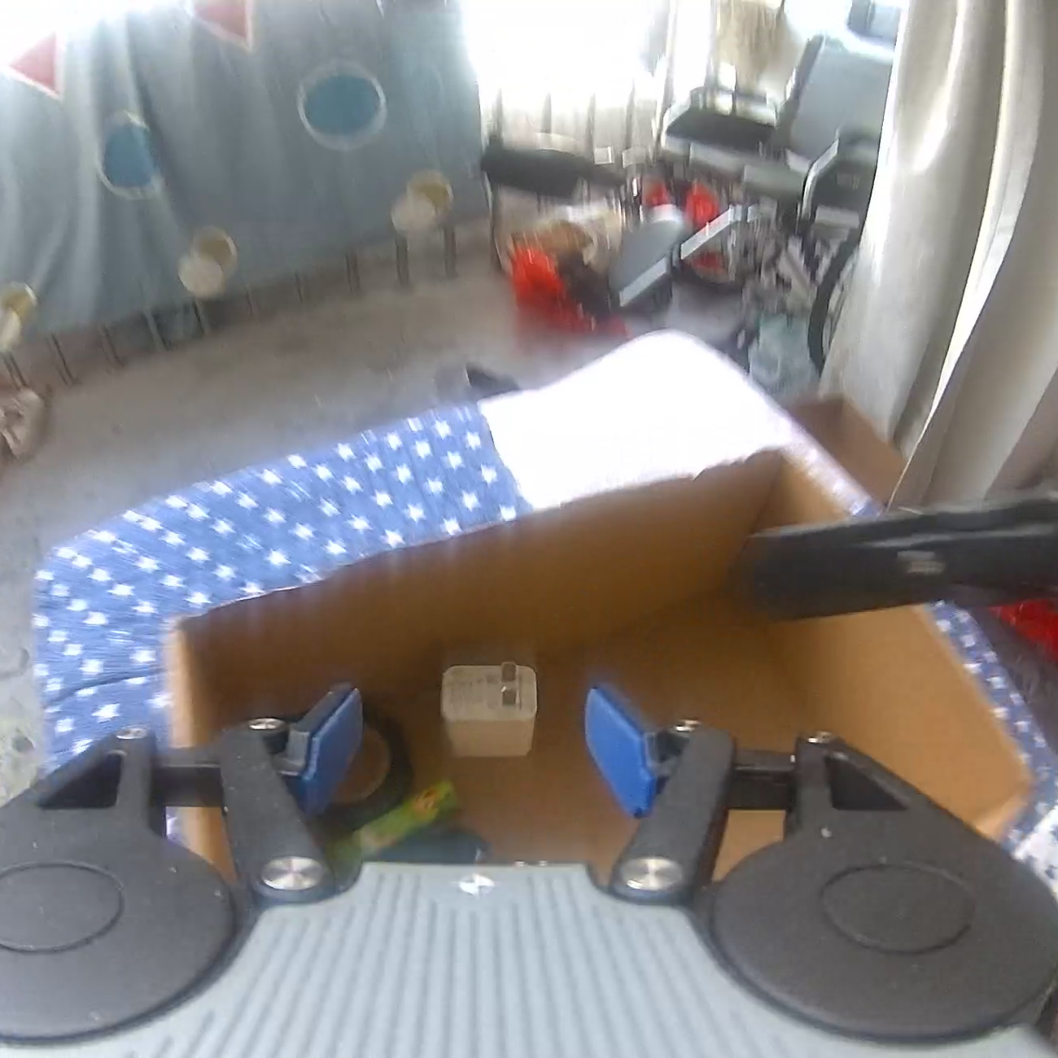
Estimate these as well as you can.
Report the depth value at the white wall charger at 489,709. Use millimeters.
279mm
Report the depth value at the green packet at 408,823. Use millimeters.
271mm
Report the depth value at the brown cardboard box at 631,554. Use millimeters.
311mm
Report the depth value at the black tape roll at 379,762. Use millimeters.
293mm
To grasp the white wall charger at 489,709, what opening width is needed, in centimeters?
4.5cm
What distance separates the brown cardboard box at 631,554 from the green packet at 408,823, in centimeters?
17.6cm
